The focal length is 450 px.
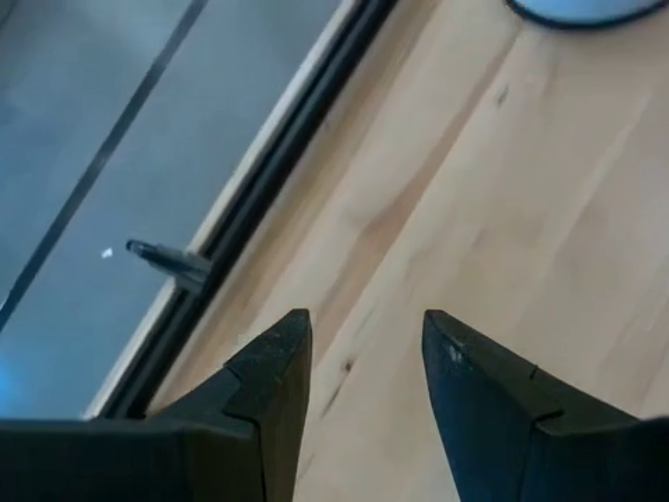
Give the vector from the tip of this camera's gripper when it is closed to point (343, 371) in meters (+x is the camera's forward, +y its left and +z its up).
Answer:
(0.175, 0.004, -0.056)

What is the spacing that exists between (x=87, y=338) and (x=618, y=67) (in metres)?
1.608

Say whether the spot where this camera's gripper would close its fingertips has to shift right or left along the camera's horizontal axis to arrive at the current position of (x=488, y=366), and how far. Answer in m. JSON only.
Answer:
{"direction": "right", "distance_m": 0.017}

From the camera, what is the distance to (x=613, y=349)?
23.8 centimetres

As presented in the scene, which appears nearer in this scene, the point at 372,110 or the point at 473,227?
the point at 473,227

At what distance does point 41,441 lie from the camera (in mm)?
35

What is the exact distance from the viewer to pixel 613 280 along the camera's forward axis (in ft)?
0.805

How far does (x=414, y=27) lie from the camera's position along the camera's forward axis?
32.9 centimetres

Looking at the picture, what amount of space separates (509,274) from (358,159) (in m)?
0.127

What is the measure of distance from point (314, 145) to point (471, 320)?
0.547 ft

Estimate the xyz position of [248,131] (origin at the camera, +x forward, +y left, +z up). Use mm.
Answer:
(1447, 275, 382)

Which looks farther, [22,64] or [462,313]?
[22,64]

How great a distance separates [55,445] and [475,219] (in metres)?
0.271

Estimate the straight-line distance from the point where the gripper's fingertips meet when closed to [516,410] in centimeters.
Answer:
4.9

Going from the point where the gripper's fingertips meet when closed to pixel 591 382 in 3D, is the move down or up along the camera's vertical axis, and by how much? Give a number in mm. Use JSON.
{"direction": "down", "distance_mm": 50}

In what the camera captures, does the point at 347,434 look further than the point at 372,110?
No

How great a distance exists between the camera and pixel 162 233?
4.830 ft

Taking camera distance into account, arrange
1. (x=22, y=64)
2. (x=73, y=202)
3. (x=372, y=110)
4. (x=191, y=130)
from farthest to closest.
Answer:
(x=22, y=64) → (x=73, y=202) → (x=191, y=130) → (x=372, y=110)

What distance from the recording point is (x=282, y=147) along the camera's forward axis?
325 mm

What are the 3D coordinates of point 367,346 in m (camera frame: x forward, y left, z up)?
(0.283, -0.020, -0.060)

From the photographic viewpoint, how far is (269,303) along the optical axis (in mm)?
314

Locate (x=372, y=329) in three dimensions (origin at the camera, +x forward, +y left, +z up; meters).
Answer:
(0.284, -0.024, -0.050)

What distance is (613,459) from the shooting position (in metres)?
0.046

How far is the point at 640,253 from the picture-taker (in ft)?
0.801

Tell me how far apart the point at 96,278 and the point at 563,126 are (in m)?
1.579

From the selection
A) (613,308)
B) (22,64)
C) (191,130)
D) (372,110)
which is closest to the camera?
(613,308)

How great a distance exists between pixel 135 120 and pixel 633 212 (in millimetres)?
1724
